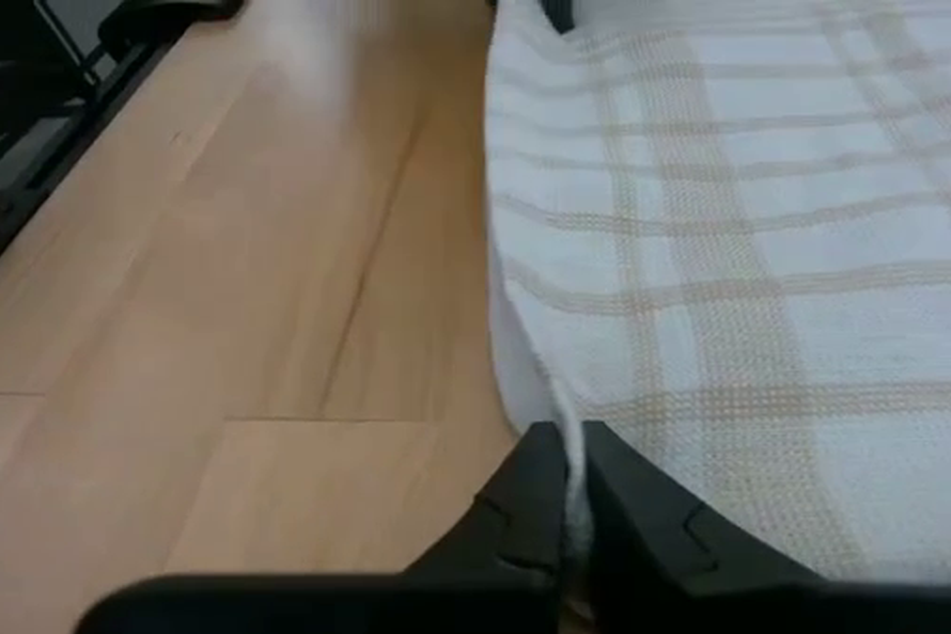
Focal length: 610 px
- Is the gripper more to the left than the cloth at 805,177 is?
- yes
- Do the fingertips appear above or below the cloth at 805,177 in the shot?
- below
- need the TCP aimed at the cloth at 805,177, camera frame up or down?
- up
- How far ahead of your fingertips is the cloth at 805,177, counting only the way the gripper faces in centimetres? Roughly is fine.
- 5 centimeters
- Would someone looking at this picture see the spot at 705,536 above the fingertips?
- no
